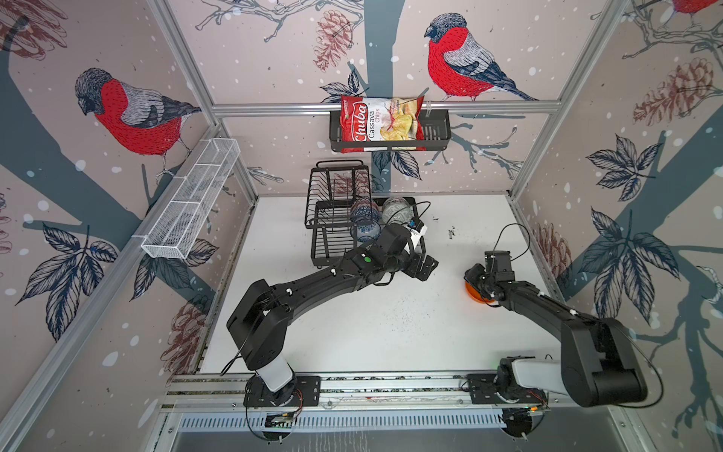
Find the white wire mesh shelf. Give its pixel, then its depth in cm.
(177, 226), 73.0 cm
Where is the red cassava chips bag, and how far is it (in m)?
(363, 118), 0.905 m
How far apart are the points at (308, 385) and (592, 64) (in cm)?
126.8
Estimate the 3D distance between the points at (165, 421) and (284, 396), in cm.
34.3
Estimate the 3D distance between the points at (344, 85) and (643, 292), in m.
1.035
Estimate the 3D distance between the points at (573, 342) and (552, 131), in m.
0.860
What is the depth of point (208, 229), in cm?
97.0
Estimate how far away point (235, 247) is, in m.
1.129
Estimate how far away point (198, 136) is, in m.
0.932
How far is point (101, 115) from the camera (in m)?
0.594
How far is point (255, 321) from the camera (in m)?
0.470
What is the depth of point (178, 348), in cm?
79.4
